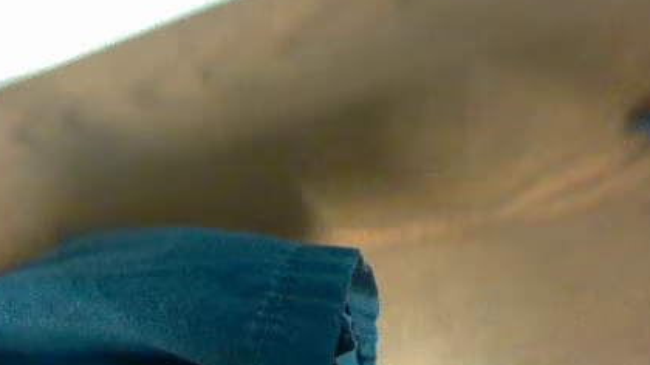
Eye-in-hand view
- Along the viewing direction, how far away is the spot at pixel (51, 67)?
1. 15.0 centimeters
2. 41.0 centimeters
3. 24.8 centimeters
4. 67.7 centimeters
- 4. 67.7 centimeters
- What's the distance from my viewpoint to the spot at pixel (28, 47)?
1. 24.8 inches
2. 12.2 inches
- 1. 24.8 inches
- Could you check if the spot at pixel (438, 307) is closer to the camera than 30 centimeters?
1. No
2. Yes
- 1. No
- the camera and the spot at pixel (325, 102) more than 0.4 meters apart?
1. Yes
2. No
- 1. Yes
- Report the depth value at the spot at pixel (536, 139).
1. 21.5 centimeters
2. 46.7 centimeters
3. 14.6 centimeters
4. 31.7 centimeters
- 2. 46.7 centimeters
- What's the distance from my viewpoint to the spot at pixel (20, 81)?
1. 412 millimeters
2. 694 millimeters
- 2. 694 millimeters
